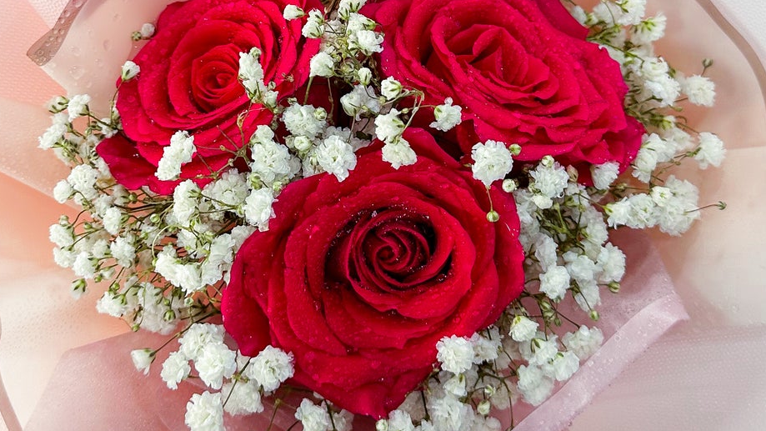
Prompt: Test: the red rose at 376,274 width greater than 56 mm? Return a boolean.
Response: true

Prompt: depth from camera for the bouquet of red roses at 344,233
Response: 339 mm

